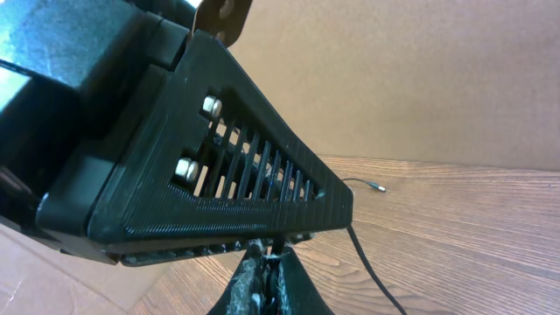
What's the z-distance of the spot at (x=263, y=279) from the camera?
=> ~0.070m
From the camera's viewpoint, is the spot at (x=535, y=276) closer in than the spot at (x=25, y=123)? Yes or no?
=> no
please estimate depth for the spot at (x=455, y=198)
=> ~0.468m
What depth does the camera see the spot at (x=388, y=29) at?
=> ~0.421m
